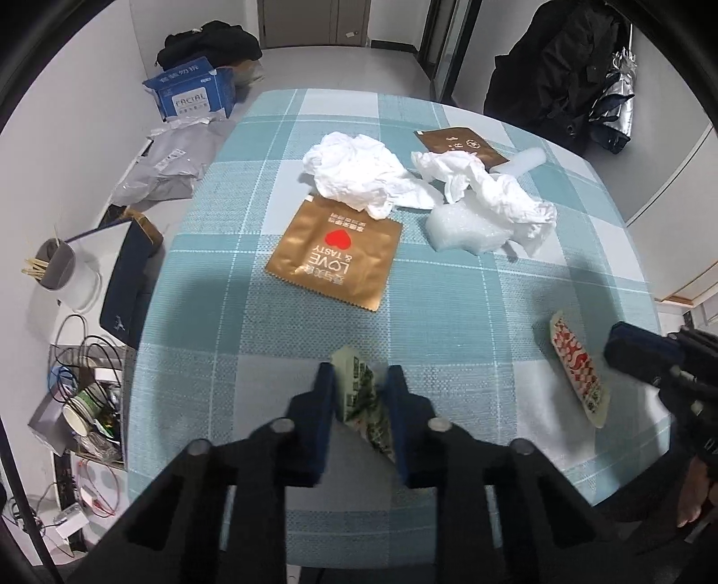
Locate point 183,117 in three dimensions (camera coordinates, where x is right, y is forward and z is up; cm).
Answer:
(-64.3, 68.6, 69.2)

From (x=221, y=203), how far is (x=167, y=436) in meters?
0.139

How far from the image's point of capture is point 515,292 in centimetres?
14.8

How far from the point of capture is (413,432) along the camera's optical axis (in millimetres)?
76

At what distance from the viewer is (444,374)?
126 mm

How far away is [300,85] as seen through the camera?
1004 mm

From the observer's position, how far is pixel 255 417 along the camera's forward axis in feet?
0.361

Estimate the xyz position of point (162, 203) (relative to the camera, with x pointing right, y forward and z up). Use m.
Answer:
(-0.603, 0.649, 0.315)

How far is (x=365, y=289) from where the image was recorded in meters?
0.136

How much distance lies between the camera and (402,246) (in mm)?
152

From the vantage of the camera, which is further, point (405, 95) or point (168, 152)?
point (405, 95)

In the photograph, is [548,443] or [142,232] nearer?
[548,443]

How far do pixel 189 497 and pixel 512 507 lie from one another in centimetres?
7.8

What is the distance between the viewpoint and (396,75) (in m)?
1.137

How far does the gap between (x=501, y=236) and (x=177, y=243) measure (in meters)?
0.193

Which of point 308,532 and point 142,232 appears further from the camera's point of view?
point 142,232

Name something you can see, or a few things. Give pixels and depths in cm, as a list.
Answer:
- gold packet (334, 260): 14.0 cm
- crumpled green wrapper (363, 395): 10.4 cm
- brown packet (462, 143): 19.1 cm
- table (448, 314): 13.9 cm

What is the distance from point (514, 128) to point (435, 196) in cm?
20.8
